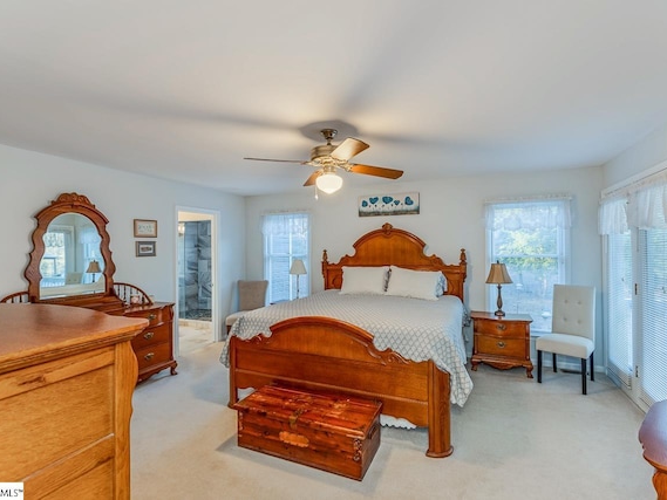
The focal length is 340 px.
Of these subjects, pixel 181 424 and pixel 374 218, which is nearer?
pixel 181 424

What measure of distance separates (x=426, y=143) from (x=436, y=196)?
1.74m

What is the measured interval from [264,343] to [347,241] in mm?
2502

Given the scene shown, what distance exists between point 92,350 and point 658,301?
145 inches

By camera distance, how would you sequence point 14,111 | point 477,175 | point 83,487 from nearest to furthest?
1. point 83,487
2. point 14,111
3. point 477,175

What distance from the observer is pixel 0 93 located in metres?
2.08

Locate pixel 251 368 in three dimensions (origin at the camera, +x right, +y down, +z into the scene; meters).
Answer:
(-0.74, 1.08, 3.12)

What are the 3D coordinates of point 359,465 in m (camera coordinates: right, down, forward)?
(0.17, 1.36, 2.15)

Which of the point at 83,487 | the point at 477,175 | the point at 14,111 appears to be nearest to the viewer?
the point at 83,487

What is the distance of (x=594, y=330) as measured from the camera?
3716 millimetres

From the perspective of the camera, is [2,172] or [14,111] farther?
[2,172]

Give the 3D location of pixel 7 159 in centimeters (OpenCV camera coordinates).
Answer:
(-290, -80, 314)

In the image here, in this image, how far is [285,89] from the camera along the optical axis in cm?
202

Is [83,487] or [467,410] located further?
[467,410]

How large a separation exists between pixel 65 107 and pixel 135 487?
96.6 inches

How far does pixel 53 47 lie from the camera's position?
162 centimetres

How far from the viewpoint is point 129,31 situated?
1.51 meters

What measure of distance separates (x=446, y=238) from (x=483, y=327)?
1.27m

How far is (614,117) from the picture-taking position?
2444 mm

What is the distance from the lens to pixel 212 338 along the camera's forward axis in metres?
5.58

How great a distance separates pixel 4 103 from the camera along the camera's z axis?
2.24 metres

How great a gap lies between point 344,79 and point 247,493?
8.20ft

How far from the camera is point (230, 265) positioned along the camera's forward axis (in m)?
5.70
